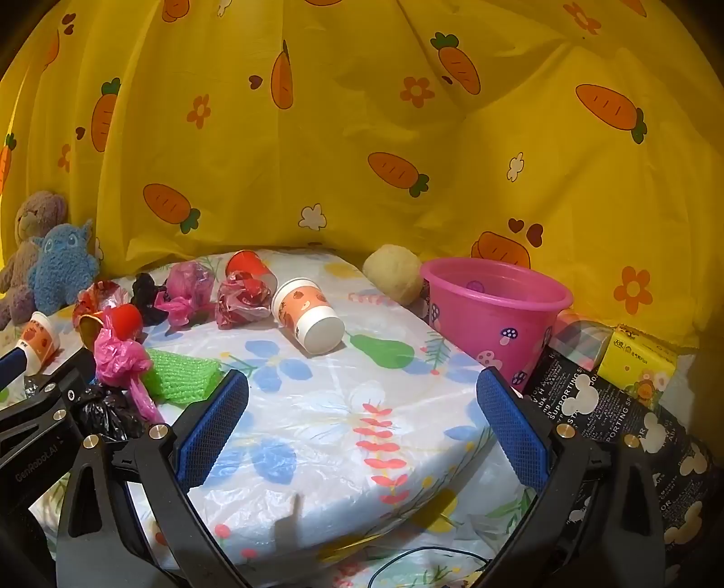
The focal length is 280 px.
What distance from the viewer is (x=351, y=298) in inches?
18.32

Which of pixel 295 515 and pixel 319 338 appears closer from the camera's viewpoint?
pixel 295 515

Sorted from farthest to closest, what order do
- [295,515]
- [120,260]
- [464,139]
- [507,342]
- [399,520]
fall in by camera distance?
[464,139] > [120,260] > [507,342] > [399,520] > [295,515]

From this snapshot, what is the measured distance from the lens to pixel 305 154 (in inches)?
20.53

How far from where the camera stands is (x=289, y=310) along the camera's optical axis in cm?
32.4

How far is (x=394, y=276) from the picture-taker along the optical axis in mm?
591

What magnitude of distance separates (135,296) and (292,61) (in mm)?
555

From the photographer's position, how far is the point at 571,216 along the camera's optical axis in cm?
41.8

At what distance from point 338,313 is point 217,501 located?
1.029ft

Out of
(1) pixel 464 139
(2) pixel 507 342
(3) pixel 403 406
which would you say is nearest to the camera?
(3) pixel 403 406

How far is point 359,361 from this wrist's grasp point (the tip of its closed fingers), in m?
0.192

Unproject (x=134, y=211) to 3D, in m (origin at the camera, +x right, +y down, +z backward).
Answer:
(-0.508, -0.190, -0.458)

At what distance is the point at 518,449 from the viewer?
0.222ft

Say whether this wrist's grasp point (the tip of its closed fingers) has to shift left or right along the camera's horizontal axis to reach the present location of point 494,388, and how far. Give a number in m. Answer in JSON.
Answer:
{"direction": "right", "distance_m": 0.049}

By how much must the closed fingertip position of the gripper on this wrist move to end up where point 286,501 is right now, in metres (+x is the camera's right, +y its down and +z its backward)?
(-0.053, 0.109, -0.024)

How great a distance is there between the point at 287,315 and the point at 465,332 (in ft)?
0.733

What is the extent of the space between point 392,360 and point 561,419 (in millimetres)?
342

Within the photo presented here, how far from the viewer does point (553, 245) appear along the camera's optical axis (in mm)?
473

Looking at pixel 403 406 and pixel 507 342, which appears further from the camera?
pixel 507 342

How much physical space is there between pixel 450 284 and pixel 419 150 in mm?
471

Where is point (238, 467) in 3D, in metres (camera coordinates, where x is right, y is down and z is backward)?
(-0.095, 0.134, -0.173)

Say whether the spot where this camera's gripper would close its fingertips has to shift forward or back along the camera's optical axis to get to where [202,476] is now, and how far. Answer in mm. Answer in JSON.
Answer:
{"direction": "back", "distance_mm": 67}

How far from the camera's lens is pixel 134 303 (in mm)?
323

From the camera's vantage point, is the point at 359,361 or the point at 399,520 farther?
the point at 359,361

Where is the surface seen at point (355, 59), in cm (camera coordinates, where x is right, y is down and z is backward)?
(-1.0, -56.4, -48.9)

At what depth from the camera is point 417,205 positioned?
710 mm

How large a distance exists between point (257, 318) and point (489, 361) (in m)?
0.324
